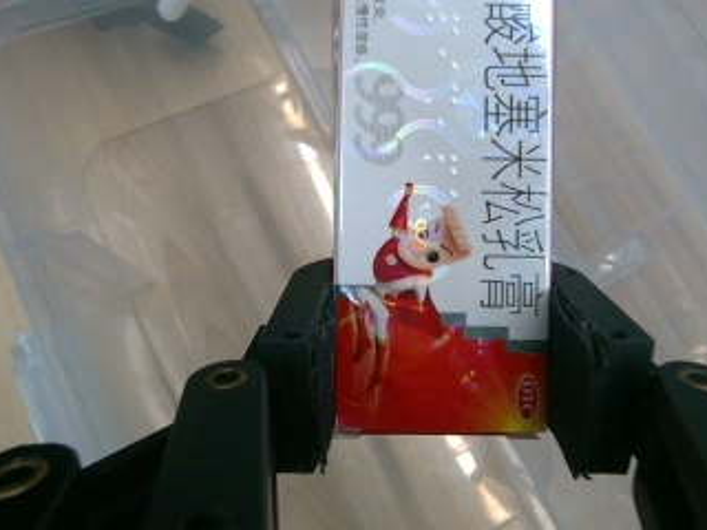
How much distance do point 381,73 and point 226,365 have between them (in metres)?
0.059

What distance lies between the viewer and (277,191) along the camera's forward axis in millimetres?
297

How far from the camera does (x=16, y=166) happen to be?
289 mm

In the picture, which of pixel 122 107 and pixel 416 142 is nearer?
pixel 416 142

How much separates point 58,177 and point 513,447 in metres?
0.307

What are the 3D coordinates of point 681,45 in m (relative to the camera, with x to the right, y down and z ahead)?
(0.254, -0.170, 0.351)

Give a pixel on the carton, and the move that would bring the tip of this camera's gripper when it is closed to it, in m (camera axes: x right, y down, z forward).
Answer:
[442,210], offset (-0.001, -0.019, -0.022)

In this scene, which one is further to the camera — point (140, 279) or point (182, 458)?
point (140, 279)

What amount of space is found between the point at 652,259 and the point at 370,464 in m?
0.227

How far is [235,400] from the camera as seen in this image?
6.7 centimetres

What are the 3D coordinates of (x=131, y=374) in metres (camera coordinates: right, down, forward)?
(-0.119, 0.059, 0.267)

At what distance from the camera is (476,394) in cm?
8.9

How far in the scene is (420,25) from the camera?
0.090m

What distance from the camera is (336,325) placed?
0.299 ft

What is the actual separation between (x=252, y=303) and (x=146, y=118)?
13.3cm

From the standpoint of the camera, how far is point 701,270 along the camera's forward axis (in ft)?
1.008

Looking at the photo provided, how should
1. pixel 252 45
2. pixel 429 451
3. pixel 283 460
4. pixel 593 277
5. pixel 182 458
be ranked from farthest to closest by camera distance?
1. pixel 252 45
2. pixel 593 277
3. pixel 429 451
4. pixel 283 460
5. pixel 182 458

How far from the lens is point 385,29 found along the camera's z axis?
0.298 ft
